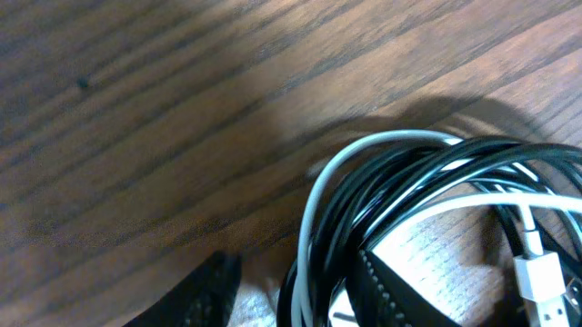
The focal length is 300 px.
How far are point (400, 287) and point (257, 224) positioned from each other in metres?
0.047

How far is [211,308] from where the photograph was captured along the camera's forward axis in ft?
0.261

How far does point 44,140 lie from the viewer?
8.2 centimetres

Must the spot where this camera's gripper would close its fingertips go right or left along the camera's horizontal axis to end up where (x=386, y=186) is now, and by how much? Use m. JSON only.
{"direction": "right", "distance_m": 0.030}

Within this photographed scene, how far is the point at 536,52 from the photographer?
4.20 inches

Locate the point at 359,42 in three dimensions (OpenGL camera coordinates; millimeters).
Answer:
(21, 39, -94)

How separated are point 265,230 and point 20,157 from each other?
0.241 ft

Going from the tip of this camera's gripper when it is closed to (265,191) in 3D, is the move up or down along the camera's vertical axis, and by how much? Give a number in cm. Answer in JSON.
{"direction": "up", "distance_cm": 2.5}

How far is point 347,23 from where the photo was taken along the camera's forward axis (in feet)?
0.304

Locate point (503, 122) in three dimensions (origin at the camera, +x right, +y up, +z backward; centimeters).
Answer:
(7.8, 1.6, -10.8)

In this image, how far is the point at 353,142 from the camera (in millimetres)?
99

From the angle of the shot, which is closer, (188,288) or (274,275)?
(188,288)

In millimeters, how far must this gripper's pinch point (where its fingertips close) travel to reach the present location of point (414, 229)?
48

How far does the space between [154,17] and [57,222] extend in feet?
0.217

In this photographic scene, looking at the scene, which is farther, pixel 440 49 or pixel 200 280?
pixel 440 49

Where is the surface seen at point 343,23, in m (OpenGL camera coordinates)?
(0.016, 0.044, -0.092)

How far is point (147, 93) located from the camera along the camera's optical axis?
8.5cm

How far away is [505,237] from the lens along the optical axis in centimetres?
11.5

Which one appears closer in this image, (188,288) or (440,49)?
(188,288)

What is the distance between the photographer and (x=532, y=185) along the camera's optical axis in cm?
9.5

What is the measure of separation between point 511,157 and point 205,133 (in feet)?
0.307

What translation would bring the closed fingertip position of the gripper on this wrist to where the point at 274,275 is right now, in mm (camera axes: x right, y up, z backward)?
(-6, -5, -6)

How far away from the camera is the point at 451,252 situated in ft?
0.370

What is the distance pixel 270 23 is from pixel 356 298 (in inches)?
3.50

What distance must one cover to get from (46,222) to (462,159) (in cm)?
12.5
